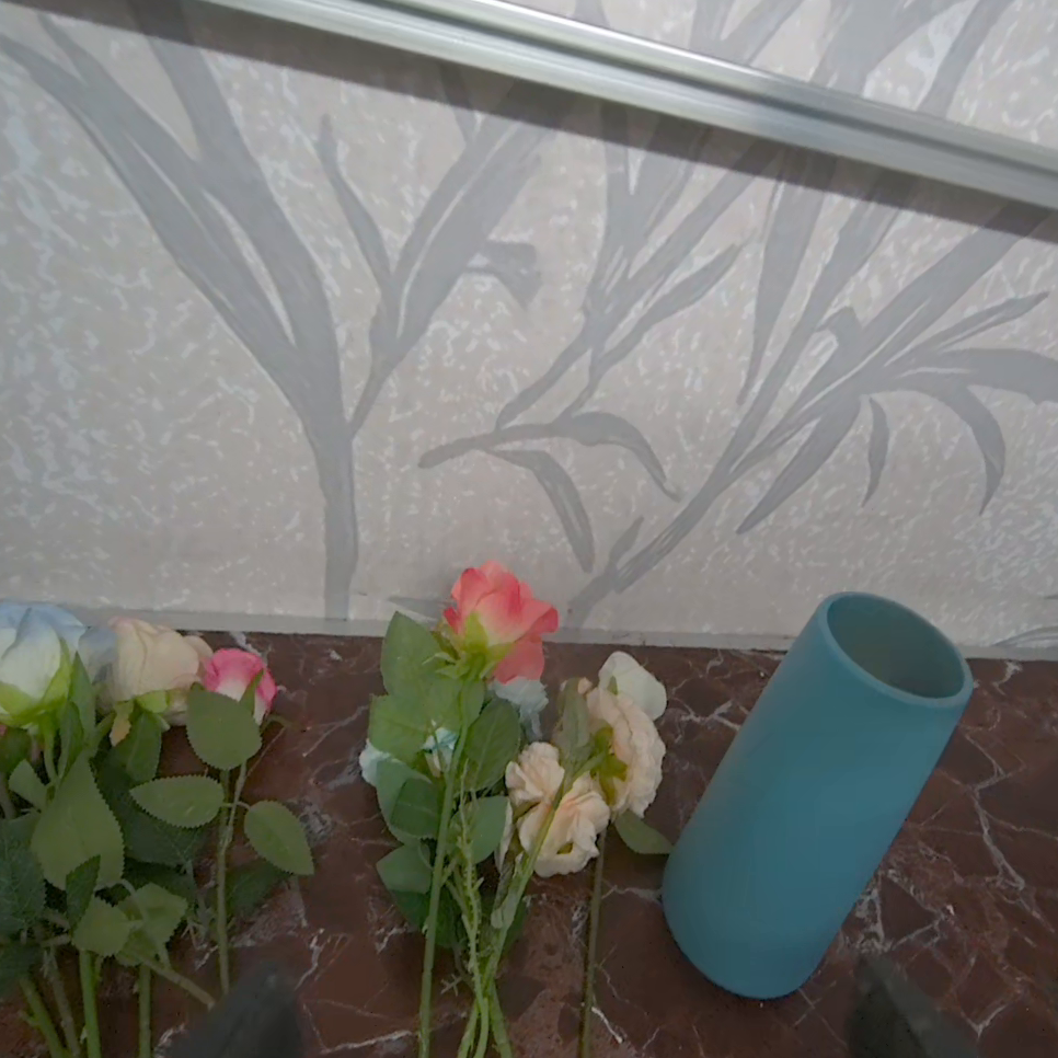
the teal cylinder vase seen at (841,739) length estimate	21.8 centimetres
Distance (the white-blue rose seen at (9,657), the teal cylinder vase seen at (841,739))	42.4 centimetres
